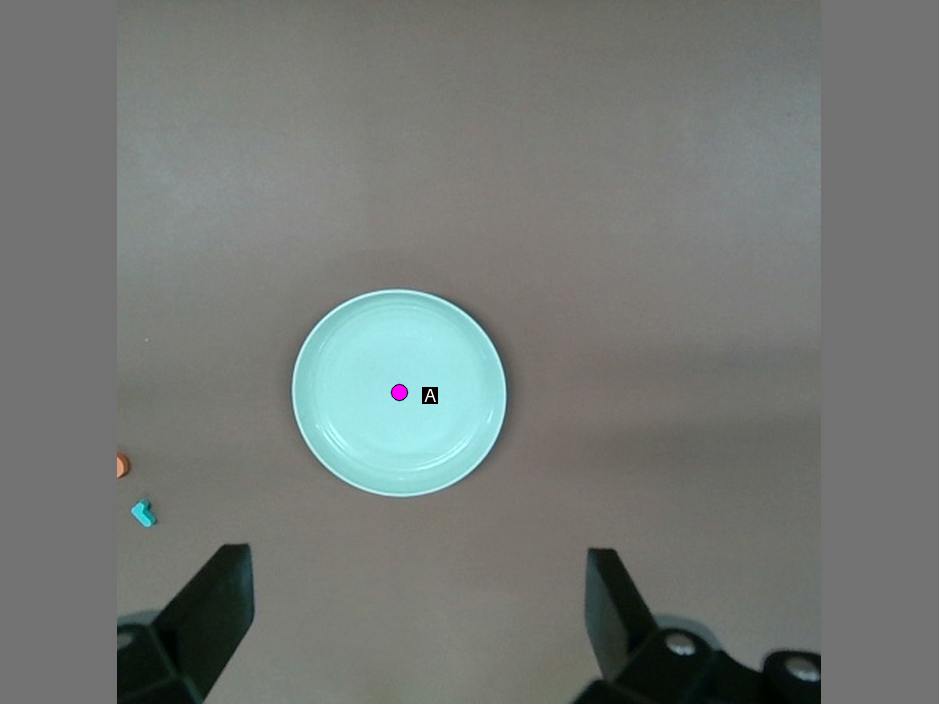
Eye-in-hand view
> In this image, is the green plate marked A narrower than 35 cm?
yes
